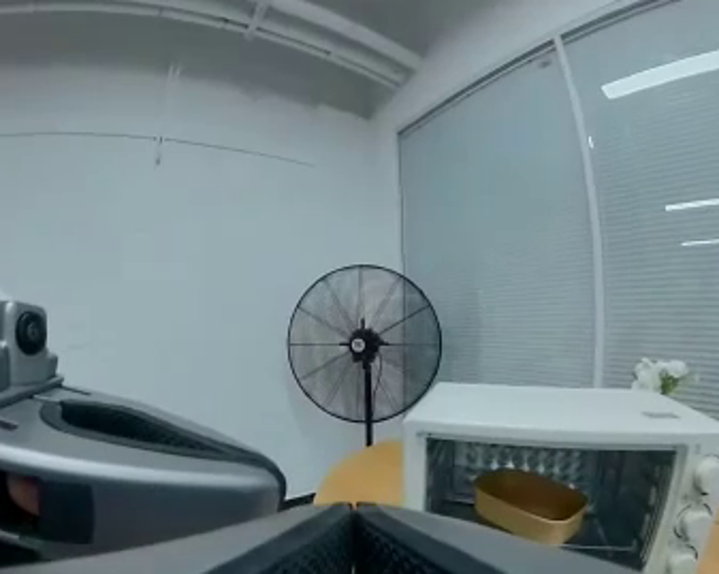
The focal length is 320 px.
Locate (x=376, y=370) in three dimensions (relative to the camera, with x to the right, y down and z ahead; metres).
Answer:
(0.090, 0.434, 1.650)

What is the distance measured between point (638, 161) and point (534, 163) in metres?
0.42

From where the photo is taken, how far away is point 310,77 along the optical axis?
206.5 centimetres

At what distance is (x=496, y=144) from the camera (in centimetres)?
140.7

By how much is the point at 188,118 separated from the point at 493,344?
196.1 centimetres

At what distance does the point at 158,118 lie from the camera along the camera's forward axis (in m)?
1.54

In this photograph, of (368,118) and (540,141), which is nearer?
(540,141)

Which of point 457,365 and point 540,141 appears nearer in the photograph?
point 540,141

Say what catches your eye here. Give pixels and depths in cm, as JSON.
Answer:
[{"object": "microwave", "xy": [562, 415], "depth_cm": 34.8}]

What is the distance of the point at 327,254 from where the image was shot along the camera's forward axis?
195.1cm

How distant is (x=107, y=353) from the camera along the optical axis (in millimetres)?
1282

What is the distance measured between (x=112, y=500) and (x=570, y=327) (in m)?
1.32

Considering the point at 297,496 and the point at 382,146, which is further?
the point at 382,146

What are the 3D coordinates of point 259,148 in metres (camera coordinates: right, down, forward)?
(-0.573, -0.819, 1.822)

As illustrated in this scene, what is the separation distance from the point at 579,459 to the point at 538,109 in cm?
135.3

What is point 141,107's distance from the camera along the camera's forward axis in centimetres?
149.6

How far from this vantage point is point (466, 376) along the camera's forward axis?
1.46 m

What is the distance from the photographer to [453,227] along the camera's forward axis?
63.41 inches
